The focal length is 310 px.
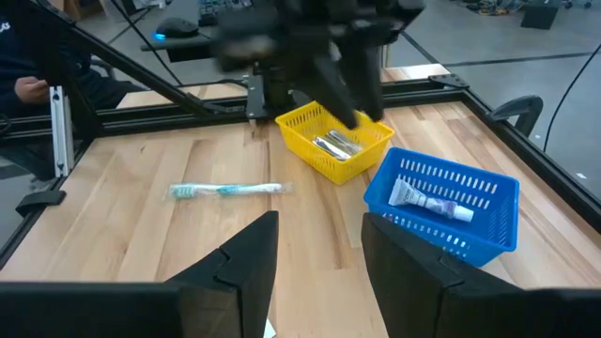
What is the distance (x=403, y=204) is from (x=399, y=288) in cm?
34.6

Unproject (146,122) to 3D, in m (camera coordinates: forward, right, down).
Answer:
(0.569, -0.285, -0.089)

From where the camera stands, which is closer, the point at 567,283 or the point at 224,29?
the point at 224,29

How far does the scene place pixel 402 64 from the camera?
2.660 m

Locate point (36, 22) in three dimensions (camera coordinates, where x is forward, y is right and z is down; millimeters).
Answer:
(439, -380, -214)

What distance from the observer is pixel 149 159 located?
0.511m

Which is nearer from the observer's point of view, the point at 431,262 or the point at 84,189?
the point at 431,262

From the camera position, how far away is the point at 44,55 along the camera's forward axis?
0.469m

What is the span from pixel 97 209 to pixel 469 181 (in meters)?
0.502

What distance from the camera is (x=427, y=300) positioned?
0.213ft

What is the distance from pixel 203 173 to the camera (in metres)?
0.476

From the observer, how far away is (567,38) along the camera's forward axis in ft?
9.674

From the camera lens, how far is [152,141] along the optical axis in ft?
1.811

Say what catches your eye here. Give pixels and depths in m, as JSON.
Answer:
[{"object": "toothbrush", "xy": [225, 191], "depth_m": 0.434}, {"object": "yellow bin", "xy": [335, 141], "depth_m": 0.500}]

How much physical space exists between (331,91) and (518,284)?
28.4 cm

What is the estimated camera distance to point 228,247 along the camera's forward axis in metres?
0.074

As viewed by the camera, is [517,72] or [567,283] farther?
[517,72]

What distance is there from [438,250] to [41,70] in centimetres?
62.4
